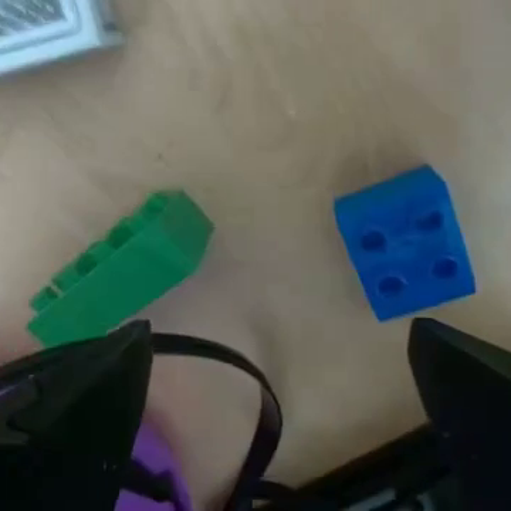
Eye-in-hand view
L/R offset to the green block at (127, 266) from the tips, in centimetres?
4.4 cm left
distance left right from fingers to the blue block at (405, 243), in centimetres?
4.1 cm right
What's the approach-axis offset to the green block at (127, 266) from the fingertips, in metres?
0.037 m
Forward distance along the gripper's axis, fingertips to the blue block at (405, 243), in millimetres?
36 mm
